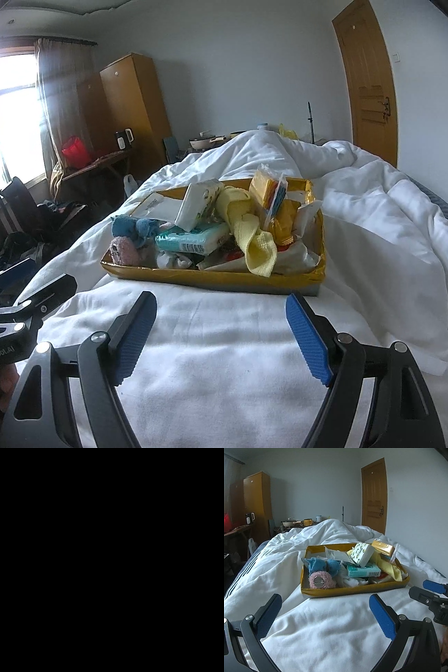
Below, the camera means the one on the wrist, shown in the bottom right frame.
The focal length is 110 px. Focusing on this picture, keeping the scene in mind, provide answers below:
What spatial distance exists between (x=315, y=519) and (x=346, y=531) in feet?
6.522

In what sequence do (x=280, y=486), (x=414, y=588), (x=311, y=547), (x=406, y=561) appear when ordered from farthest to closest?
(x=280, y=486) > (x=406, y=561) > (x=311, y=547) > (x=414, y=588)

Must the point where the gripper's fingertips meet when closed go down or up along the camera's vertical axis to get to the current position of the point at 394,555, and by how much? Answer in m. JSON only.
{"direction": "up", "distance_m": 0.053}

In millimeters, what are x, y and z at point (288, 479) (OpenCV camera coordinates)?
(-1055, -1929, 1793)

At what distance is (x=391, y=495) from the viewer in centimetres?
148.3

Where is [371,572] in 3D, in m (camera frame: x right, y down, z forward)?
(0.078, 0.027, 0.225)

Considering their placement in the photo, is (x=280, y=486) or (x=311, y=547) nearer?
(x=311, y=547)

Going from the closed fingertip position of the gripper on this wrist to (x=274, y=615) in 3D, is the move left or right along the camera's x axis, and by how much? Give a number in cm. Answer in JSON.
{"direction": "left", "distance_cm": 4.4}

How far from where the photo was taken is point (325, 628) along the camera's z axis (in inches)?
5.62

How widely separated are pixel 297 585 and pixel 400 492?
1953 millimetres

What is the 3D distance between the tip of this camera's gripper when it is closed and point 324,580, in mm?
82

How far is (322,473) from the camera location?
1.918 meters

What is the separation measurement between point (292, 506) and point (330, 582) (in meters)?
2.544

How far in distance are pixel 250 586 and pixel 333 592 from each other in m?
0.224

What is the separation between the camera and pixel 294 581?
11.98 inches

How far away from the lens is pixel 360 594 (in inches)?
8.56

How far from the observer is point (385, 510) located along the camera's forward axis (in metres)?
1.764

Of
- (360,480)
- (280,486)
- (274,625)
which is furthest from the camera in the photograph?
(360,480)

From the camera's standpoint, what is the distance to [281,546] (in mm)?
545

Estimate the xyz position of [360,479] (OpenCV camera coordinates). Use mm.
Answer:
(717, -2138, 2174)

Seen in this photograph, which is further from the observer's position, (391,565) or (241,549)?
(241,549)

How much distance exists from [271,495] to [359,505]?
7.386 feet

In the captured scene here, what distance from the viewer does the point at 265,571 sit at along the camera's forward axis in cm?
28.4

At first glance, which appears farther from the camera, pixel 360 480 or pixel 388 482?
pixel 360 480

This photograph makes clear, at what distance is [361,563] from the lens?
241 millimetres

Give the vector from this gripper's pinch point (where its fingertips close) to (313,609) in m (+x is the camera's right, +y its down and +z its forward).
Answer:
(-0.028, 0.054, 0.051)

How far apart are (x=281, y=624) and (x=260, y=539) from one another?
2.282 meters
